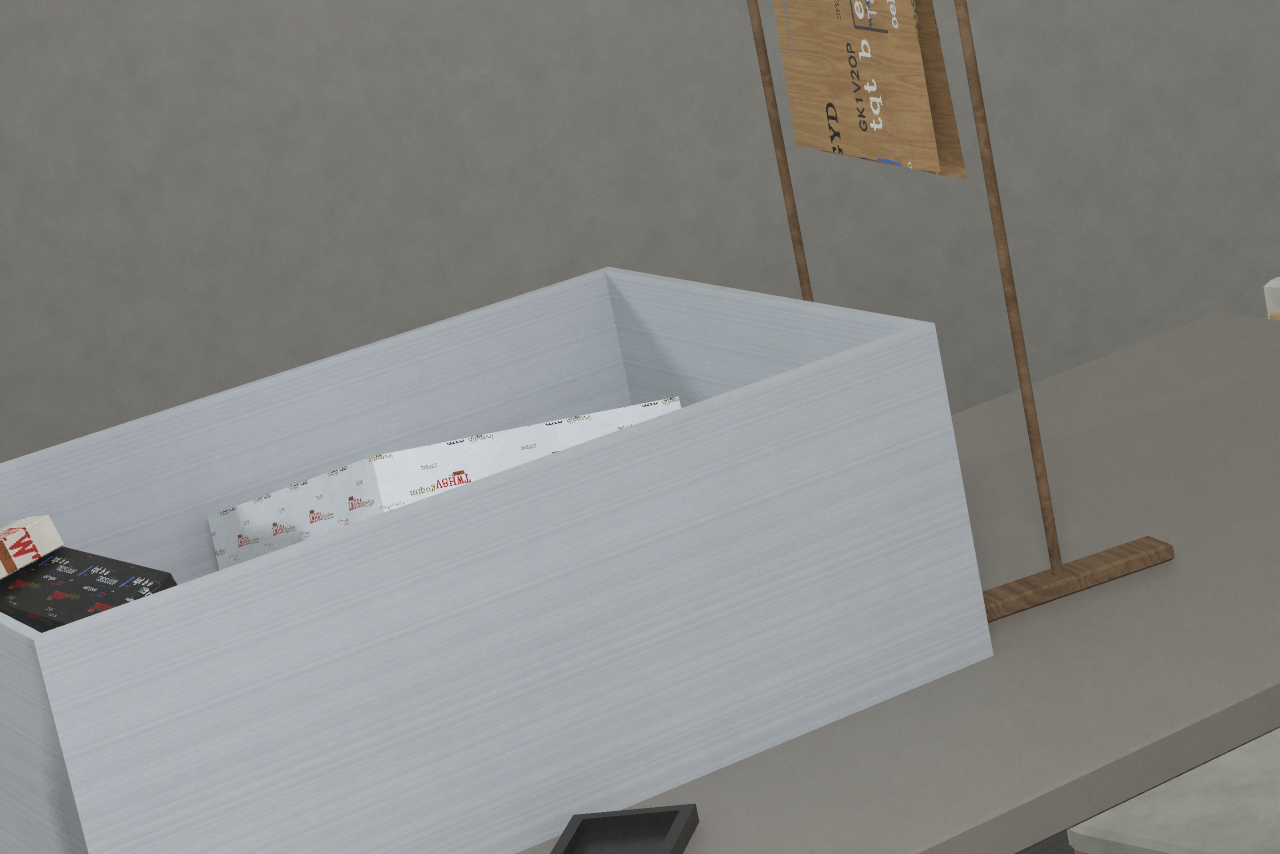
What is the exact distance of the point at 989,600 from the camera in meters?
2.141

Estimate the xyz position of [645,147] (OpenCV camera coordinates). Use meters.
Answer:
(0.009, -0.450, 5.288)

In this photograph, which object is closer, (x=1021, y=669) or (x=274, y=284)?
(x=1021, y=669)

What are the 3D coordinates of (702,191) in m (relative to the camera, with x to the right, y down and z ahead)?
(0.101, -0.380, 5.303)

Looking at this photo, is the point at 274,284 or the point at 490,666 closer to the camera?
the point at 490,666

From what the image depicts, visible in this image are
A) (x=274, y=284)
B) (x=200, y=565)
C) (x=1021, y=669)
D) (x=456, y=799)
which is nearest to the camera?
(x=456, y=799)

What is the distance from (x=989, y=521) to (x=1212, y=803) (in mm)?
707

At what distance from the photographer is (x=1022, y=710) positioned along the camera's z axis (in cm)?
197.5

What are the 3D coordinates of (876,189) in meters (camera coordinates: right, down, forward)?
(0.381, -0.382, 5.287)

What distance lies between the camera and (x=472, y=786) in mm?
1893

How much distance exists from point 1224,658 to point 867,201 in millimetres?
3339

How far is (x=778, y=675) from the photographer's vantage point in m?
1.993

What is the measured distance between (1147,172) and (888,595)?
10.943ft

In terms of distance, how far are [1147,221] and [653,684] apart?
3.461m

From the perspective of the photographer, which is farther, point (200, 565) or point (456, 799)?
point (200, 565)

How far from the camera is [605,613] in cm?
192.4

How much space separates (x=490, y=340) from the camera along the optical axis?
2.309 meters

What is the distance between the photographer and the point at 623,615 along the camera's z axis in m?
1.931

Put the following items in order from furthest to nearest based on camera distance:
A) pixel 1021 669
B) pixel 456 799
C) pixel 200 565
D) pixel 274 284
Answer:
pixel 274 284 > pixel 200 565 > pixel 1021 669 > pixel 456 799

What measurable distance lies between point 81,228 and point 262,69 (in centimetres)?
40.5

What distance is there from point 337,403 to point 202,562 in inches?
5.65

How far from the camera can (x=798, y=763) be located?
196.3 centimetres

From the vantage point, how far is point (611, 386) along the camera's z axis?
2.365 metres
